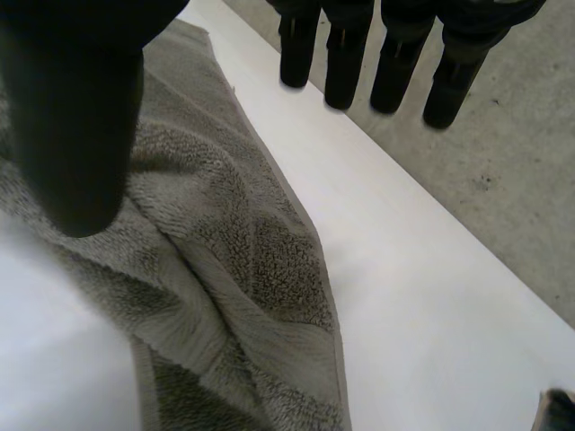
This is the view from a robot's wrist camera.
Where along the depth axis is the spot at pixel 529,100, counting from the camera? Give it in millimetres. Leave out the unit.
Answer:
499
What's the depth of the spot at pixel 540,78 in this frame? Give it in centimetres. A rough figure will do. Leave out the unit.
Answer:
49
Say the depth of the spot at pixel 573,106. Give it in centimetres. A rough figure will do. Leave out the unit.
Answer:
47
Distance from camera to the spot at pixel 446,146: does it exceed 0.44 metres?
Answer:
Yes
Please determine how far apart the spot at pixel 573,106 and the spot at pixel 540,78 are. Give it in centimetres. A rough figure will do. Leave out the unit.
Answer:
6
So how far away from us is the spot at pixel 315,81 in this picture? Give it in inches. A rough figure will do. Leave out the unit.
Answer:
27
